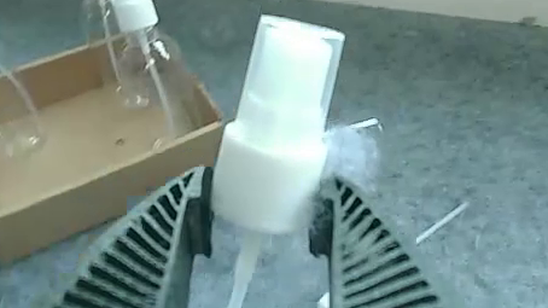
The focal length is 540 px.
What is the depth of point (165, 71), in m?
0.333
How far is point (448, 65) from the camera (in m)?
0.439
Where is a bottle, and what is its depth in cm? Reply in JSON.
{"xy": [150, 67], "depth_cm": 33.0}
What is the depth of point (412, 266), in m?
0.091
